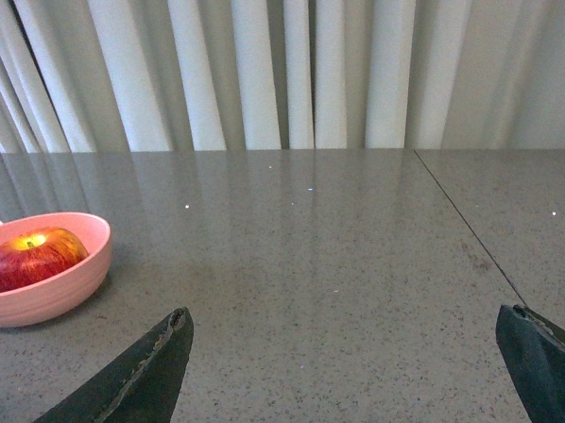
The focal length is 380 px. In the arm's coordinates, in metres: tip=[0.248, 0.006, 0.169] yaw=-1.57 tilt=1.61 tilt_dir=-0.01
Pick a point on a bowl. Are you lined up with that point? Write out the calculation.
Bowl: at (57, 289)
Going straight down, the gripper lands: below the picture
Gap right in the picture ~ -0.206 m
Gap up in the picture ~ 0.162 m
Picture right, in the arm's axes = (cos(yaw), sin(yaw)) = (cos(-1.57), sin(-1.57)) = (0.001, -1.000)
Picture up, in the arm's axes = (-sin(yaw), cos(yaw)) = (1.000, 0.001)
Move = gap right * picture right + gap up * picture up = -0.206 * (0.001, -1.000) + 0.162 * (1.000, 0.001) = (0.162, 0.206) m
New position = tip + move = (0.248, 0.006) + (0.162, 0.206) = (0.410, 0.212) m
Distance to move = sqrt(0.162**2 + 0.206**2) = 0.262 m
Lined up (within 0.02 m)? 0.262 >= 0.02, so no
